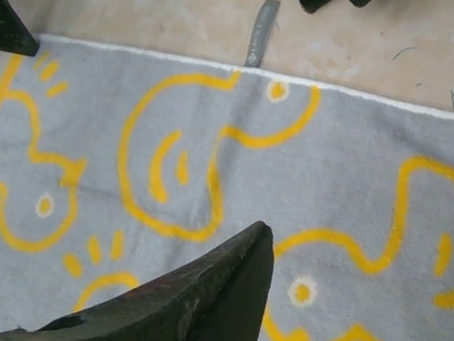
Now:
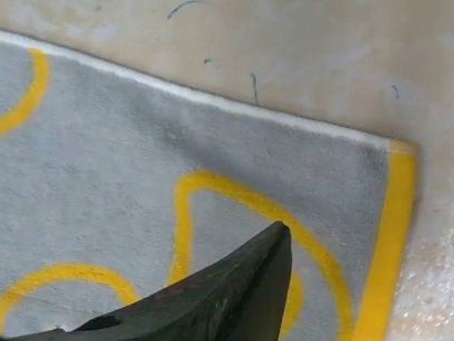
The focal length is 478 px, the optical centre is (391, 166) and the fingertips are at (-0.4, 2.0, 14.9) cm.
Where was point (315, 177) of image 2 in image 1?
out of view
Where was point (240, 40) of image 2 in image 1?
[442, 69]
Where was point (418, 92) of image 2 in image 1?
out of view
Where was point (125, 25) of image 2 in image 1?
[364, 66]
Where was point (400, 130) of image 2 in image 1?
out of view
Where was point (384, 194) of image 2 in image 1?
out of view
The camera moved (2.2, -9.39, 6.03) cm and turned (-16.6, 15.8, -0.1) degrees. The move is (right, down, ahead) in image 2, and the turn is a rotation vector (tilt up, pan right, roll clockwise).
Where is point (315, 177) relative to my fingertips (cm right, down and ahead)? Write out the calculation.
Same point in image 1: out of view, so can't triangulate
Depth: about 22.8 cm
Right of the camera = (x - centre x) * depth / focal length = (315 - 391) * 22.8 / 478 = -3.6 cm
Down from the camera = (y - centre y) * depth / focal length = (177 - 166) * 22.8 / 478 = 0.5 cm
From the fingertips = (right, down, depth) - fingertips = (-3.6, 0.5, 22.8) - (-0.4, 2.0, 14.9) = (-3.2, -1.5, 7.9) cm
Would closing now pinch that exact spot? no
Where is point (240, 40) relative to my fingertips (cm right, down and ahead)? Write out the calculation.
Same point in image 1: (442, 69)
Lens distortion: small
Corrected for the turn = (442, 69) rotated by (16.6, -15.8, 0.1) degrees = (307, -92)
Shift in y = -92 - 40 = -132 px
Pixels from centre = -92 - 166 = -258 px
Depth = (focal length * move down - pixels from centre * move ahead) / shift = (478 * (-9.39) - (-258) * 6.03) / (-132) = (-4488.42 - (-1555.74)) / (-132) = -2932.68 / (-132) = 22.2 cm
Right of the camera = (x - centre x) * depth / focal length = (240 - 391) * 22.2 / 478 = -7.0 cm
Down from the camera = (y - centre y) * depth / focal length = (40 - 166) * 22.2 / 478 = -5.9 cm
From the fingertips = (right, down, depth) - fingertips = (-7.0, -5.9, 22.2) - (-0.4, 2.0, 14.9) = (-6.6, -7.9, 7.3) cm
Would closing now pinch that exact spot? no
